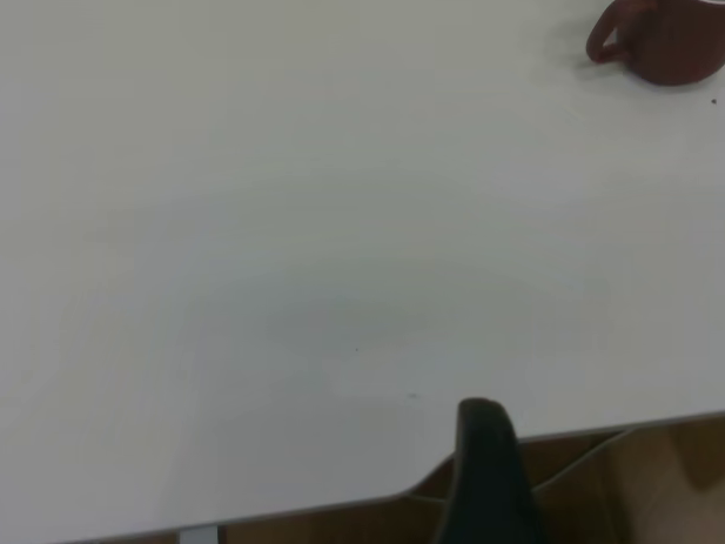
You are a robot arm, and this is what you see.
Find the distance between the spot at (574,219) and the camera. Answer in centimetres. approximately 52.7 cm
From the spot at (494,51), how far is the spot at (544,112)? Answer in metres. approximately 0.072 m
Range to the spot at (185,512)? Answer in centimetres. approximately 43.8 cm
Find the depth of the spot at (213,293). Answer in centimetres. approximately 50.2 cm
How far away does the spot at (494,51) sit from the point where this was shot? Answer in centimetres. approximately 59.9 cm
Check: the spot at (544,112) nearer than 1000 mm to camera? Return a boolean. true
